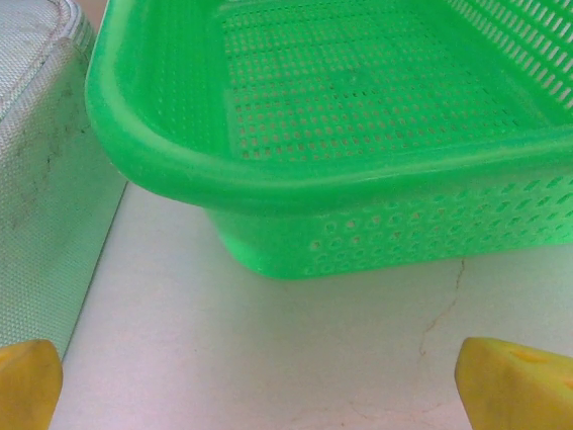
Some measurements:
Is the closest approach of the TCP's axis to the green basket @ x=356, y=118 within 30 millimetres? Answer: No
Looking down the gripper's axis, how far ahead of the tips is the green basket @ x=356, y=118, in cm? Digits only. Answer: 18.4
